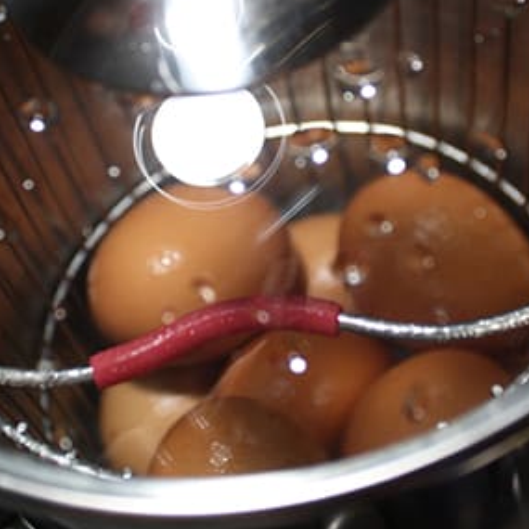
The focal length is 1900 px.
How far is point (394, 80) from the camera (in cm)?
50.3
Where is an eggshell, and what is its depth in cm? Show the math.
Pixel: (186, 258)
Edges: (88, 290), (284, 227)
Size in the image = √((284 − 88)² + (290 − 227)²) = 206 px
Actual size ≈ 5.0 cm
Depth = focal length × actual size ÷ size in the image = 1900 × 5.0 ÷ 206 = 46.1 cm
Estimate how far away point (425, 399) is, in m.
0.433
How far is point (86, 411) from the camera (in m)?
0.463
